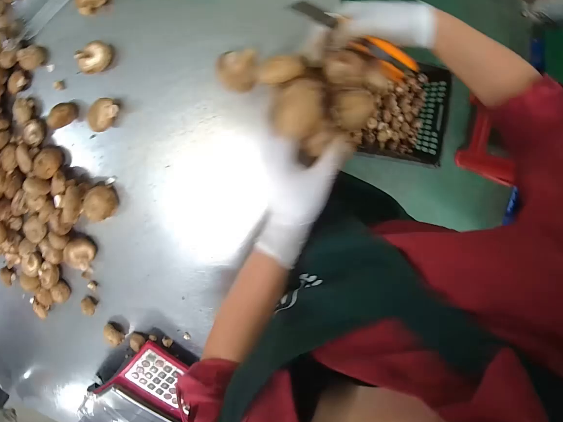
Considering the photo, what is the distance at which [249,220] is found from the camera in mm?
399

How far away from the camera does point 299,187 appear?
0.305m

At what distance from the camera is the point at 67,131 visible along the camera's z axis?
354 mm

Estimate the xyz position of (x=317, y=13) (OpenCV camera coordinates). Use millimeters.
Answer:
(39, -196, 251)

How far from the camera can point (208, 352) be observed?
1.008ft

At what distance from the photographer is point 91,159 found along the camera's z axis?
14.44 inches

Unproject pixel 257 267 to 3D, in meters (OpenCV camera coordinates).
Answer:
(-0.026, 0.062, 0.321)

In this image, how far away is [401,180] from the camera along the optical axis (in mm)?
1274

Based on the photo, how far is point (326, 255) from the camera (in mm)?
320

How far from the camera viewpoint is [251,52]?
295 mm

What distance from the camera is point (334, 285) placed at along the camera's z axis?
0.926 feet

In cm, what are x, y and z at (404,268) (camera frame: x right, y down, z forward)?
(9.4, 4.4, 21.3)
